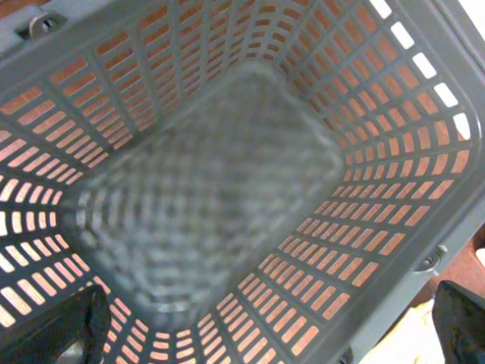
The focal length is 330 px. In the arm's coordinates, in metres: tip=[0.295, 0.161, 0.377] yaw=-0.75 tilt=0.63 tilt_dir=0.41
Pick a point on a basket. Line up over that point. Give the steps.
Basket: at (239, 159)
Where the gripper would land: (196, 239)
Offset right in the image ≈ 0.056 m
Offset up in the image ≈ 0.111 m
Image right, in the arm's axes = (cos(yaw), sin(yaw)) = (cos(-0.75), sin(-0.75)) = (0.732, -0.682)
Image up, in the arm's axes = (-sin(yaw), cos(yaw)) = (0.682, 0.732)
Move = offset right · image right + offset up · image up = 0.056 · (0.732, -0.682) + 0.111 · (0.682, 0.732) = (0.117, 0.043) m
New position = tip + move = (0.295, 0.161) + (0.117, 0.043) = (0.412, 0.204) m
Length of the move = √(0.117² + 0.043²) = 0.125 m
Lined up before moving (within 0.02 m)? 0.125 ≥ 0.02, so no
